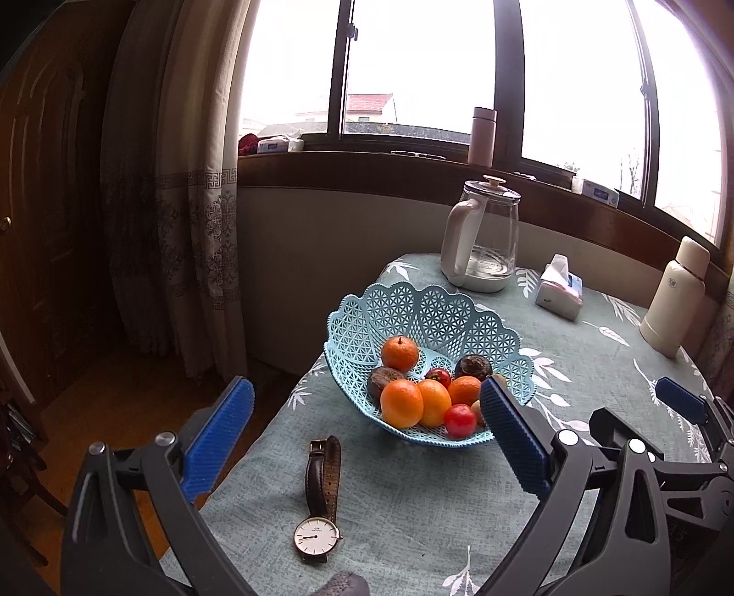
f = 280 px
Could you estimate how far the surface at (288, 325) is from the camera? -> 103.0 centimeters
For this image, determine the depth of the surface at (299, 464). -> 19.3 centimeters
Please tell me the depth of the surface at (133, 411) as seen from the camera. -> 87.3 centimeters
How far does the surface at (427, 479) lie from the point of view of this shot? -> 19.1 centimeters
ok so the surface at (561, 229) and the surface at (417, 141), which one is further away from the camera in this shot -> the surface at (417, 141)
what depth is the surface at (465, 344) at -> 32.9 centimeters
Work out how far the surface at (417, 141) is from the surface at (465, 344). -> 66.6 centimeters
